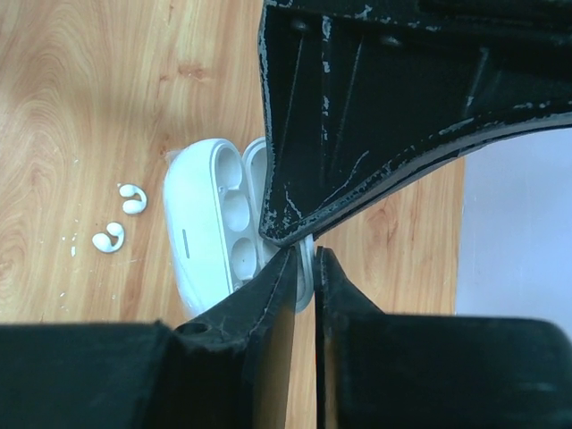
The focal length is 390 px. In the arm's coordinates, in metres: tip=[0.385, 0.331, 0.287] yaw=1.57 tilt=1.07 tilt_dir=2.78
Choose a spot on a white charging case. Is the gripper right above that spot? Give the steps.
White charging case: at (214, 185)
Going straight down, the gripper lands at: (164, 251)
Gap right in the picture: about -0.036 m (measured parallel to the ground, though from here the point appears right of the landing spot)
Gap up in the picture: about 0.026 m
Picture right, in the arm's axes = (cos(yaw), sin(yaw)) = (cos(1.57), sin(1.57)) = (0.001, 1.000)
Picture up, in the arm's axes = (-sin(yaw), cos(yaw)) = (-1.000, 0.001)
Move = gap right * picture right + gap up * picture up = -0.036 * (0.001, 1.000) + 0.026 * (-1.000, 0.001) = (-0.026, -0.036) m
Target = tip + move = (0.385, 0.331) + (-0.026, -0.036) = (0.359, 0.295) m
Distance to move = sqrt((-0.026)^2 + (-0.036)^2) = 0.044 m
Lined up (within 0.02 m)? 0.044 >= 0.02, so no
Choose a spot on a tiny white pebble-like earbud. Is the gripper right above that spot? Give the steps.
Tiny white pebble-like earbud: at (135, 206)
Going straight down, the gripper lands at: (164, 251)
Gap right in the picture: about -0.028 m
Gap up in the picture: about 0.043 m
Picture right, in the arm's axes = (cos(yaw), sin(yaw)) = (cos(1.57), sin(1.57)) = (0.001, 1.000)
Picture up, in the arm's axes = (-sin(yaw), cos(yaw)) = (-1.000, 0.001)
Move = gap right * picture right + gap up * picture up = -0.028 * (0.001, 1.000) + 0.043 * (-1.000, 0.001) = (-0.043, -0.028) m
Target = tip + move = (0.385, 0.331) + (-0.043, -0.028) = (0.342, 0.303) m
Distance to move = sqrt((-0.043)^2 + (-0.028)^2) = 0.051 m
Lined up (within 0.02 m)? 0.051 >= 0.02, so no
